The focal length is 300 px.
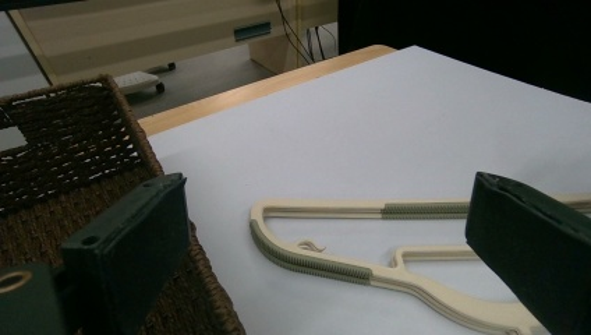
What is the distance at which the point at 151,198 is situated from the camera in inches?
3.04

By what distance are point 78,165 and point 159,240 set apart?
337 millimetres

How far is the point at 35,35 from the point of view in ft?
3.554

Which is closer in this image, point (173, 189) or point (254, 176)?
point (173, 189)

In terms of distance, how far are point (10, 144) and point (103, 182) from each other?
92 millimetres

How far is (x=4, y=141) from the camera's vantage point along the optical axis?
313mm

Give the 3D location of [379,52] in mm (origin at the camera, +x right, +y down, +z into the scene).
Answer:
(198, -272, 711)

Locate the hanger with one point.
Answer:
(314, 263)

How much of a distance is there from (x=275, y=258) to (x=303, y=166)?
135 mm

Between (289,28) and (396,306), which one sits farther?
(289,28)

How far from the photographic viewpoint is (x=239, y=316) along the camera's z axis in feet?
0.786

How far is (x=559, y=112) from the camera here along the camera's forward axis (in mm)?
458

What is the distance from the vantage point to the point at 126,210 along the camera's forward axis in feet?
0.235

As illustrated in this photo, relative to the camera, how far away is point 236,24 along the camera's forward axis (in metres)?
1.495

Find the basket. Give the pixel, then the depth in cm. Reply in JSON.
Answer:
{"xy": [68, 152], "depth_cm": 32.7}

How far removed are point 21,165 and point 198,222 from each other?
0.190 metres

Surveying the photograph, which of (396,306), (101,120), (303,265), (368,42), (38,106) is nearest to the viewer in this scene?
(396,306)

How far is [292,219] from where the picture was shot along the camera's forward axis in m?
0.313

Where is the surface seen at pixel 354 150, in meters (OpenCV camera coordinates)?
(0.078, -0.023, 0.401)
